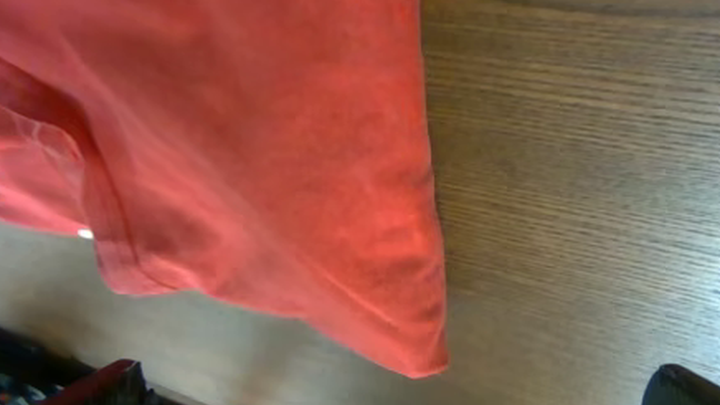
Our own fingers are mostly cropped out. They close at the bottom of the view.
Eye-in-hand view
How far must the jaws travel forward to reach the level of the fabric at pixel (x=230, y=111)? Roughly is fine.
Around 5 in
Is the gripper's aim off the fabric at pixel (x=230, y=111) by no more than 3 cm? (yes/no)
No
